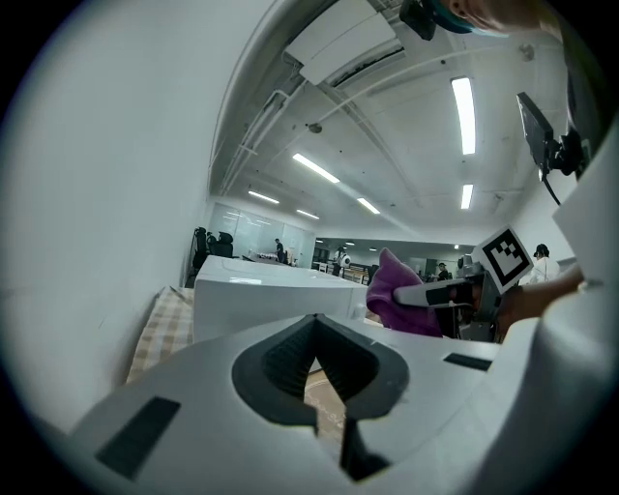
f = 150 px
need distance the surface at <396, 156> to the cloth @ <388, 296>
Around 352 centimeters.
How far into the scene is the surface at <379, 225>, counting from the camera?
Around 532 centimeters.
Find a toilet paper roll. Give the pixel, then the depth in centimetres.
Toilet paper roll not found.
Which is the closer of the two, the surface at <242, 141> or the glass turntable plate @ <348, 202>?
No glass turntable plate in view.
